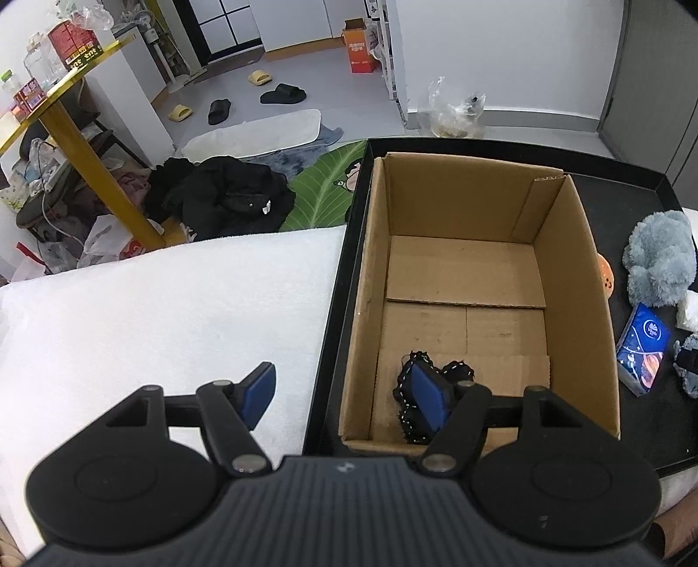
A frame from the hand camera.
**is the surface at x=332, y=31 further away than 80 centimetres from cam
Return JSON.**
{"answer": true}

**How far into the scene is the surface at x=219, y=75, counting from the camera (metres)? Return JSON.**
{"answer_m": 1.918}

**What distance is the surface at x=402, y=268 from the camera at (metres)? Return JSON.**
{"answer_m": 0.281}

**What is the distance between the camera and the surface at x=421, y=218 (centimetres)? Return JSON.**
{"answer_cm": 27.4}

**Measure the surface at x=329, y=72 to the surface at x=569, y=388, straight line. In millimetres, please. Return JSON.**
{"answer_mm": 1882}

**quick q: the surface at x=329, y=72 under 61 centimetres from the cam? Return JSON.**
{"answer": false}

